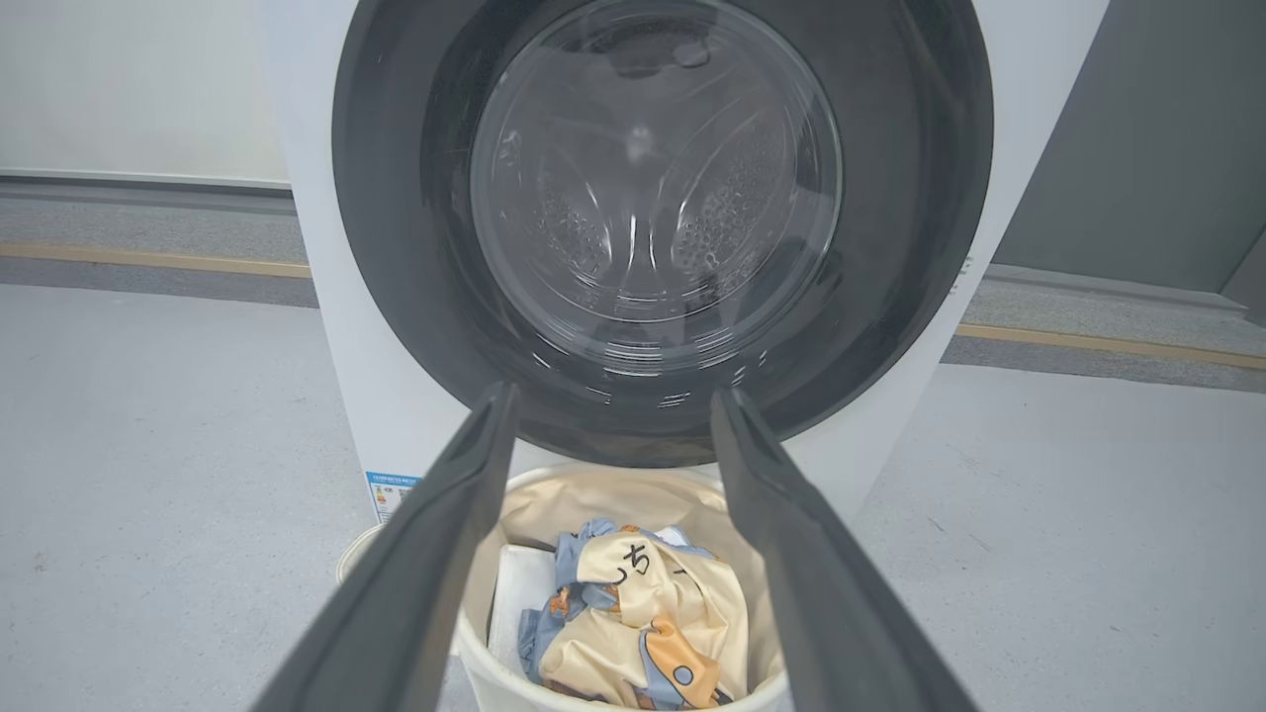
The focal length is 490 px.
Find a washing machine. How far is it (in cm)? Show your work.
Location: (657, 201)
Opposite edges: (310, 260), (989, 260)
Apparent span = 989 - 310 = 679 px
True span ≈ 59.4 cm
Depth = focal length · true span / apparent span = 490 · 59.4 / 679 = 42.9 cm
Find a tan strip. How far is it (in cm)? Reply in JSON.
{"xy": [155, 258], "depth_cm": 110.0}
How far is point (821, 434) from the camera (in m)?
0.53
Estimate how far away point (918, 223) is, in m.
0.36
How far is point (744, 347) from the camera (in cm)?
46.6
